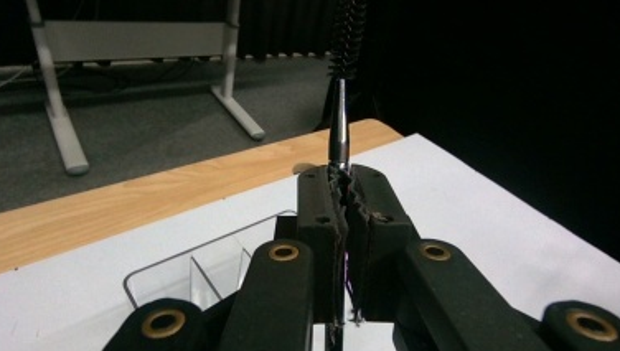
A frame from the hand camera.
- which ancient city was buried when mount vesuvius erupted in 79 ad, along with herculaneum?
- pompeii
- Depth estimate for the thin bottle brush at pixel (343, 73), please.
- ~12.2 centimetres
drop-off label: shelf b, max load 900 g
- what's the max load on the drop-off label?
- 900 g
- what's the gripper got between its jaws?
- a thin brush with dark bristles
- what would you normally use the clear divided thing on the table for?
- it's for keeping small items sorted into separate sections.
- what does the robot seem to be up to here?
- it seems to be picking up or moving a small brush over a table.
